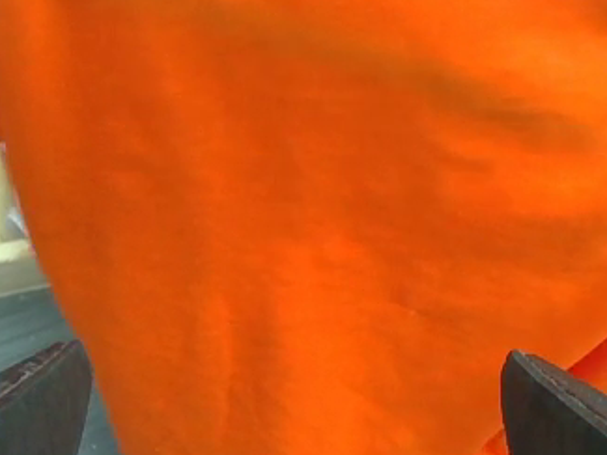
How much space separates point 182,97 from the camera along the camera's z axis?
217mm

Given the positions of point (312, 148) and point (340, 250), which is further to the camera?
point (340, 250)

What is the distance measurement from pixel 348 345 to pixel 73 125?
15.5 centimetres

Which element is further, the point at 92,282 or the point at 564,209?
the point at 92,282

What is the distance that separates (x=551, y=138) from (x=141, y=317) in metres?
0.172

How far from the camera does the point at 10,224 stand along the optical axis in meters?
0.595

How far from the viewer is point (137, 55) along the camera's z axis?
20.5 cm

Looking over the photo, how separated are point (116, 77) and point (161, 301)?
0.107 m

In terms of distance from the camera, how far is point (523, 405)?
0.437ft

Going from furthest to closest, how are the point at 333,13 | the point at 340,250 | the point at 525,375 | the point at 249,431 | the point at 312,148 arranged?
the point at 249,431 > the point at 340,250 > the point at 312,148 > the point at 333,13 > the point at 525,375

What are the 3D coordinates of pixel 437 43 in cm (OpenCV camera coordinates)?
(3.6, -4.9, 20.1)

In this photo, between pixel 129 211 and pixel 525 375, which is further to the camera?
pixel 129 211

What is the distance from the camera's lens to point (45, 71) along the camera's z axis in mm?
205

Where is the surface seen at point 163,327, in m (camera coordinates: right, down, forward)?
(-0.058, 0.042, 0.302)

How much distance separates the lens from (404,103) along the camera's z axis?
0.712ft

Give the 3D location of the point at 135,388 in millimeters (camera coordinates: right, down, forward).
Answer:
(-79, 76, 339)

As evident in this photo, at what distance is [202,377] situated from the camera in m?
0.329

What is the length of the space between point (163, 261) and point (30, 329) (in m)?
0.331

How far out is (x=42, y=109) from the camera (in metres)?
0.215

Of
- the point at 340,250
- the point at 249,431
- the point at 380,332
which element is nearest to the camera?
the point at 340,250

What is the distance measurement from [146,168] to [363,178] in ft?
0.231

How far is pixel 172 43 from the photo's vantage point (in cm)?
20.3

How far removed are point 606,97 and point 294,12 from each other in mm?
96
